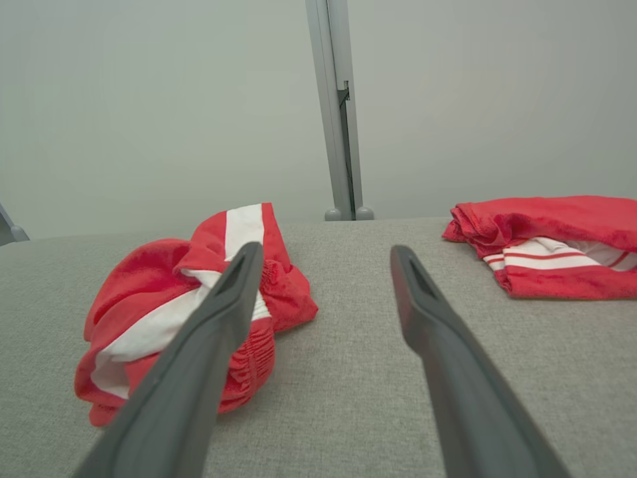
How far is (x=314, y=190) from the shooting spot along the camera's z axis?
0.704m

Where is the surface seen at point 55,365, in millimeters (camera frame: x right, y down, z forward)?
(-214, 103, 263)

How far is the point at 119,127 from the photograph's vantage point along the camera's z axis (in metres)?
0.716

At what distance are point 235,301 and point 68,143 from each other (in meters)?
0.925

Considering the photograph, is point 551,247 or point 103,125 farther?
point 103,125

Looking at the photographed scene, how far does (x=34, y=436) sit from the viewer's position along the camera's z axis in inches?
8.35

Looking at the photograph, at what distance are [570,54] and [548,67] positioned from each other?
0.035m

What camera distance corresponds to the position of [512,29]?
1.593 ft

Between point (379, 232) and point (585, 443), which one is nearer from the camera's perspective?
point (585, 443)

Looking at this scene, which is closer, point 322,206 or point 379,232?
point 379,232

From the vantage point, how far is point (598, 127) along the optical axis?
1.734ft

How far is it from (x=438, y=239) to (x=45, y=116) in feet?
2.952

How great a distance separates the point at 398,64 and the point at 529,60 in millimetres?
210

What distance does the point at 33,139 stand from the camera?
2.553ft

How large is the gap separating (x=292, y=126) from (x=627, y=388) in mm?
602

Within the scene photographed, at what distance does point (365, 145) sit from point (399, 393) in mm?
518

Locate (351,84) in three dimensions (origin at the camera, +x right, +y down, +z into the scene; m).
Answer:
(0.059, -0.280, 0.580)

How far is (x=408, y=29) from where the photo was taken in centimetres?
51.6

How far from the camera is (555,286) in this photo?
24.5 cm

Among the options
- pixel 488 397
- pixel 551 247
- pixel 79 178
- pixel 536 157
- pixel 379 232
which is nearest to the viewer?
pixel 488 397

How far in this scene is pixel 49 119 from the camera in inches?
29.18

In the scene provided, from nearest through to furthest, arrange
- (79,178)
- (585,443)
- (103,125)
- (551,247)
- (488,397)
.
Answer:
(488,397) → (585,443) → (551,247) → (103,125) → (79,178)

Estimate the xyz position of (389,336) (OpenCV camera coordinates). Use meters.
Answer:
(0.052, 0.071, 0.236)
